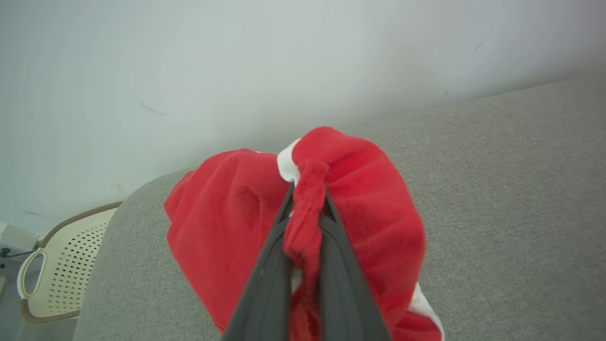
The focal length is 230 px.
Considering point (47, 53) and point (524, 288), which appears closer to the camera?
point (524, 288)

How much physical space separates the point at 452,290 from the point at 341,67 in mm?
316

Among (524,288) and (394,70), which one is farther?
(394,70)

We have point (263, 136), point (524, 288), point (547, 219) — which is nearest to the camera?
point (524, 288)

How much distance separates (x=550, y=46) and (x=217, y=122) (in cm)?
62.0

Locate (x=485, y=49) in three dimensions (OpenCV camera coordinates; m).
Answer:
(0.316, -0.192, 0.379)

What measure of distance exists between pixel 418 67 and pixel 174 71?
1.258 feet

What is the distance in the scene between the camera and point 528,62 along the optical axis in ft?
1.35

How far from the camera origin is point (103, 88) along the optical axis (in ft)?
1.06

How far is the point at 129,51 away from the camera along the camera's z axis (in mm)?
295

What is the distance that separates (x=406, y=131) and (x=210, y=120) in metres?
0.31

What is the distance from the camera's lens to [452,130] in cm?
28.2

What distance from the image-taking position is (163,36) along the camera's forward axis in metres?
0.29

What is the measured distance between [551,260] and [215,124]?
44.2 cm

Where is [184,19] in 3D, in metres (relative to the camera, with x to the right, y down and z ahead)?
(-0.142, -0.176, 0.280)

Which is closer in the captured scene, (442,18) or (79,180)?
(442,18)

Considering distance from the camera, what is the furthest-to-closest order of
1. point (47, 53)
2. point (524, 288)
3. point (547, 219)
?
point (47, 53) → point (547, 219) → point (524, 288)

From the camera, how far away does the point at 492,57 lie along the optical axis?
1.288 ft

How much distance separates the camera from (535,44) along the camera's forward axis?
386 millimetres

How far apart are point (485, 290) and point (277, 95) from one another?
0.35 meters

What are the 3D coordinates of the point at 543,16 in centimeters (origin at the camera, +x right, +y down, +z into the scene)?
(39.9, -23.9, 34.6)

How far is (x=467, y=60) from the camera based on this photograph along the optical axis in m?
0.39

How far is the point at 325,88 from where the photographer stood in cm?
38.5
